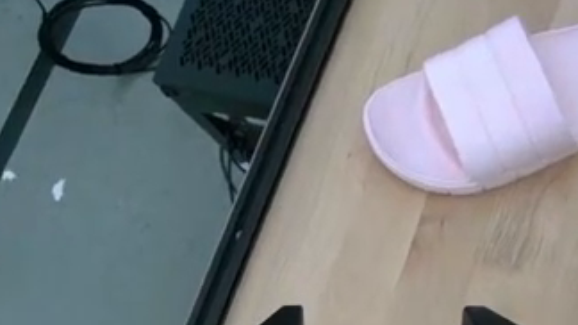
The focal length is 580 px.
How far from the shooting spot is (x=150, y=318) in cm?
134.4

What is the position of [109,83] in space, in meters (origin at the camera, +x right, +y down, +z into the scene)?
(-0.475, -0.207, 1.607)

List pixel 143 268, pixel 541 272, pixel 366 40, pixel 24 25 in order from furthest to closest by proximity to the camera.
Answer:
pixel 24 25, pixel 143 268, pixel 366 40, pixel 541 272

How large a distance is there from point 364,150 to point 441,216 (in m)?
0.08

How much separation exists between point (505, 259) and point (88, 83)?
1447 mm

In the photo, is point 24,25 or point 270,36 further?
point 24,25

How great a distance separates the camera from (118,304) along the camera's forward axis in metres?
1.38

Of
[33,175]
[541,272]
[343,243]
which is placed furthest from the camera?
[33,175]

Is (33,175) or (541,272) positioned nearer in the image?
(541,272)

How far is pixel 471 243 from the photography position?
39.4cm

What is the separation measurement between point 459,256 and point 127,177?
3.996ft

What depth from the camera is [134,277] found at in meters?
1.39

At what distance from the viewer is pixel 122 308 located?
137.4 cm

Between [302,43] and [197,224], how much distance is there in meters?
0.98

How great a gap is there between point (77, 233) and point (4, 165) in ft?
1.05

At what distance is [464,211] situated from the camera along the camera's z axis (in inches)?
15.88

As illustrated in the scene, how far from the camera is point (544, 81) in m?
0.35

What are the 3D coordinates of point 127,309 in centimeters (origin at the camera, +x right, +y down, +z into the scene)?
(-38.2, 35.1, 137.0)

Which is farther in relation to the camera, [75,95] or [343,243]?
[75,95]

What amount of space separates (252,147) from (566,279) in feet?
2.23

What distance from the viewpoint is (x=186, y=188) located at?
1433 mm

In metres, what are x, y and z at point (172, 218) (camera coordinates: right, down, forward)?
(-0.281, 0.139, 1.417)

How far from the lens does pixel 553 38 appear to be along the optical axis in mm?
401
